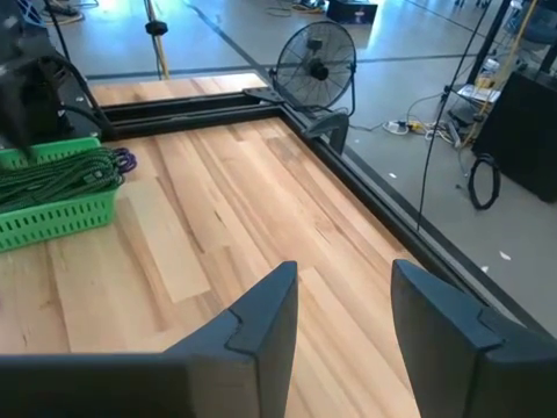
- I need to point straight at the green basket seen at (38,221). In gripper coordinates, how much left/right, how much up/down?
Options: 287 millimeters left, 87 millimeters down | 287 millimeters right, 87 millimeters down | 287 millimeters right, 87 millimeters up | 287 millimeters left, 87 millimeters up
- 287 millimeters left, 87 millimeters down
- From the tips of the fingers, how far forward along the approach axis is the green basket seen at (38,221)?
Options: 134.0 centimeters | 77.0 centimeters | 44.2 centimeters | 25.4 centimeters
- 25.4 centimeters
